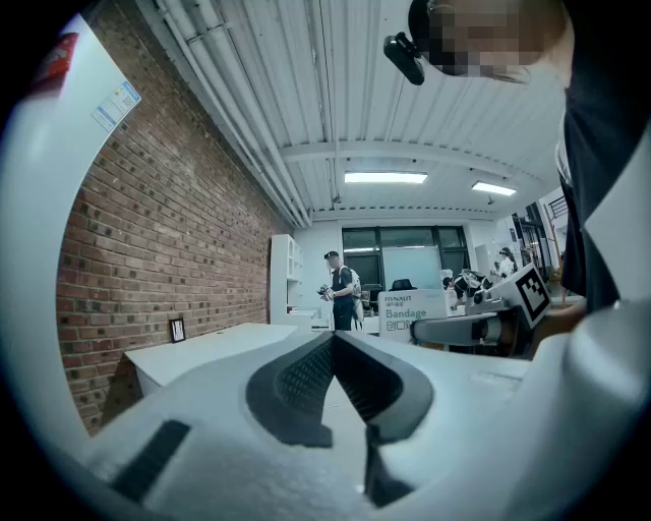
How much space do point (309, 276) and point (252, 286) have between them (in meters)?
1.613

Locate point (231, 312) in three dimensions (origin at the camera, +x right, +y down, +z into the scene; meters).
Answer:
(-0.972, 0.551, 1.306)

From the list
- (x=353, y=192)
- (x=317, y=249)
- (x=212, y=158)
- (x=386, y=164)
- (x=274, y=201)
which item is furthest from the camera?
(x=317, y=249)

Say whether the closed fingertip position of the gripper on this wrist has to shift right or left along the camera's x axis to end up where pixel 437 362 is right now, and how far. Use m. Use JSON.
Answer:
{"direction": "right", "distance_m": 0.036}

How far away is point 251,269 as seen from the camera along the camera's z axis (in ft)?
5.764

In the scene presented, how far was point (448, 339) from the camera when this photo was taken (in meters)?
0.130

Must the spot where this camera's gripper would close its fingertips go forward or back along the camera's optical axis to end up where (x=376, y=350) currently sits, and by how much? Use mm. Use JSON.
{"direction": "back", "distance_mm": 37}

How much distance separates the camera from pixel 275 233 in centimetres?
254.3

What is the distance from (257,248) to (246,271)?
40.2 cm

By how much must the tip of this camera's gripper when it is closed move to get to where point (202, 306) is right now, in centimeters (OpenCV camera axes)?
(-100.3, 33.8, 85.6)

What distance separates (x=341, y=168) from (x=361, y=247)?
198.0 cm

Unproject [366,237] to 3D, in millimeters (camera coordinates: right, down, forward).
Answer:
(902, -481, 3793)

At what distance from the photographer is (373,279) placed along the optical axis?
11.633 feet

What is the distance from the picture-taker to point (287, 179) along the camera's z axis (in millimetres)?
1907

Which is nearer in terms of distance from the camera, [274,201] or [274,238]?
[274,238]

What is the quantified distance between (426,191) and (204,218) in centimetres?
371.1

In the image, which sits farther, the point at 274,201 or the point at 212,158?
the point at 274,201

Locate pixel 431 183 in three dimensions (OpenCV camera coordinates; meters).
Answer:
(1.987, -1.440, 2.549)

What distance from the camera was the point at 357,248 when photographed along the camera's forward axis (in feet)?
12.209

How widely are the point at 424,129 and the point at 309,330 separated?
10.017 feet

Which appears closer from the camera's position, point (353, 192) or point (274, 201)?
point (274, 201)

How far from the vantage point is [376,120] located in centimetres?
144.8

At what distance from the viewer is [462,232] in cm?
376.3

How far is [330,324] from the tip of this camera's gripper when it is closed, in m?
2.085

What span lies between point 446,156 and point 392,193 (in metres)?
1.380

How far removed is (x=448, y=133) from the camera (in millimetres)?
1434

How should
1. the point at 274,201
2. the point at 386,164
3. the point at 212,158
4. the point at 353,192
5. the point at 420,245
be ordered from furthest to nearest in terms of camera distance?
the point at 420,245 > the point at 353,192 > the point at 274,201 > the point at 386,164 > the point at 212,158
